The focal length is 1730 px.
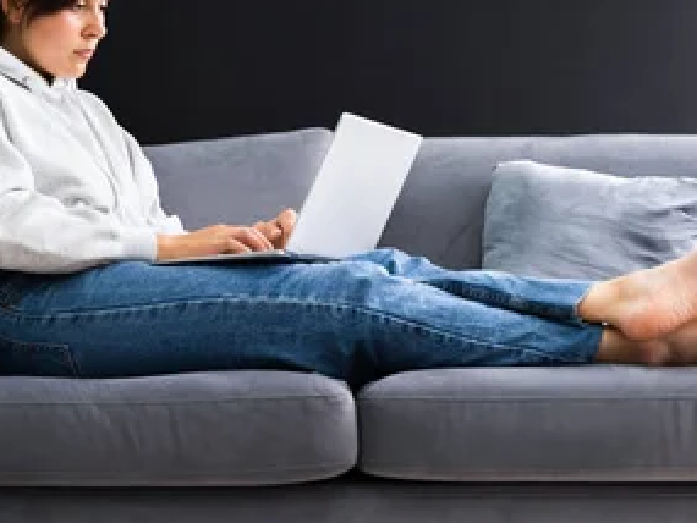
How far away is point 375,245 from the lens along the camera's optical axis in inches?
116

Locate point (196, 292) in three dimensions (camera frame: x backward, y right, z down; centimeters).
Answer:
(-240, -21, 4)

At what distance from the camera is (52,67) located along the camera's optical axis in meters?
2.71

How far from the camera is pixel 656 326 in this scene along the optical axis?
2.32 meters

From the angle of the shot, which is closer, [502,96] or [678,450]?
[678,450]

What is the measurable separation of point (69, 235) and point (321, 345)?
15.4 inches

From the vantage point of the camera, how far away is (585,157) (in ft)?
10.0

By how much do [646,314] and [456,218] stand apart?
777mm

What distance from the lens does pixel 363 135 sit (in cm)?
291

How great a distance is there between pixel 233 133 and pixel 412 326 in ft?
3.73

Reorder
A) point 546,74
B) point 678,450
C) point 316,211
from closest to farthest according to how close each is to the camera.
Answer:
point 678,450 → point 316,211 → point 546,74

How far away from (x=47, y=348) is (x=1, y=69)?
0.47 m

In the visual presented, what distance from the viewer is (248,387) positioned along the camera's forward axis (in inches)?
90.6

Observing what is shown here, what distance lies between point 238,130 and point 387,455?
4.11ft

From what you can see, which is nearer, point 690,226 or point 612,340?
point 612,340

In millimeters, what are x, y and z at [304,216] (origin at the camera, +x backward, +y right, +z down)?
(-2844, -72, -74)

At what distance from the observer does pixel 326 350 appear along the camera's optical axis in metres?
2.38

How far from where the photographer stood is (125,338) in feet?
7.88

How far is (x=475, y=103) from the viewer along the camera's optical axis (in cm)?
342

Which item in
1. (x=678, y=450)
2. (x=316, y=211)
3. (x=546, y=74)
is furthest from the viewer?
(x=546, y=74)

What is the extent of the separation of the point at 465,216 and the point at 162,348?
825 millimetres

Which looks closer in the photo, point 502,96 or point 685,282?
point 685,282

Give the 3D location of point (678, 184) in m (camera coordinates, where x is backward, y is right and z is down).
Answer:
(-2.92, 0.55, -0.13)
